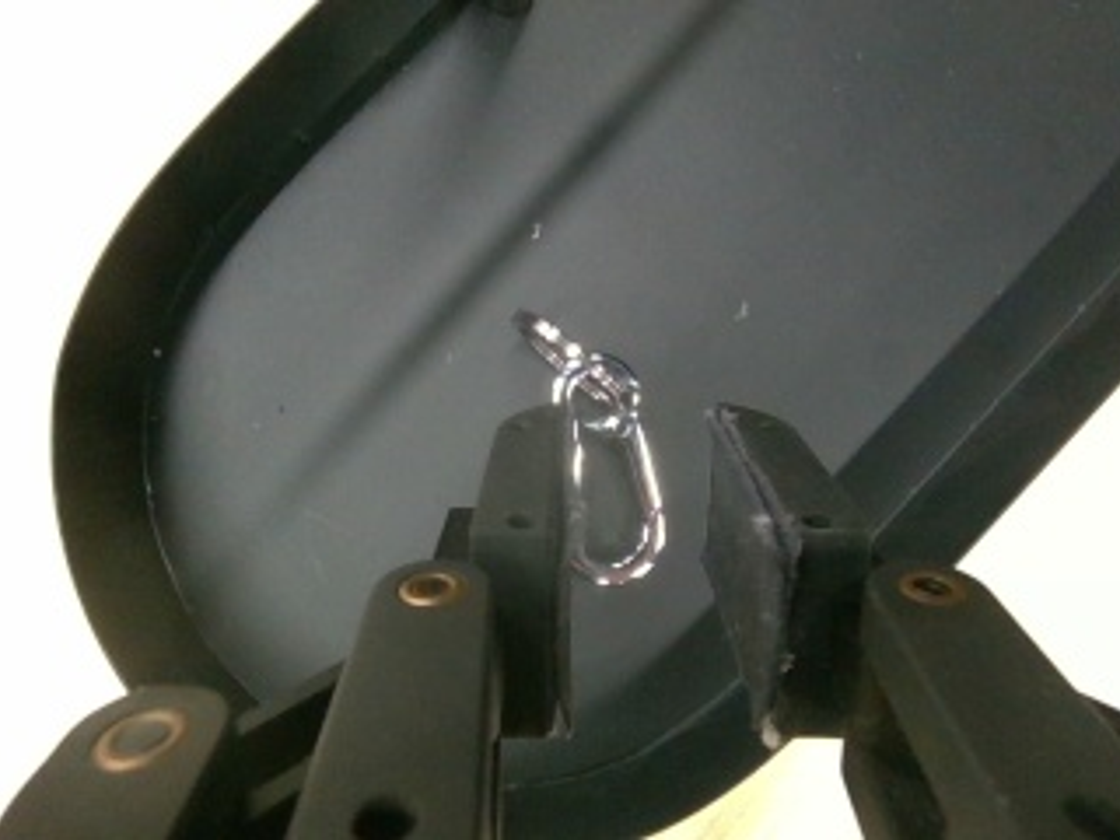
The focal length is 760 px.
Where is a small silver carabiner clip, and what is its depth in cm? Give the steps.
Location: (596, 376)
Opposite edges: (573, 343), (629, 578)
Size in the image = sqrt((629 - 573)^2 + (578 - 343)^2) = 242 px
Physical size: about 5.2 cm
Distance = focal length * physical size / size in the image = 760 * 5.2 / 242 = 16.3 cm
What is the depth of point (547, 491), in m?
0.09
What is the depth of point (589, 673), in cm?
16.5
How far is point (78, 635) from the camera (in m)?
0.16
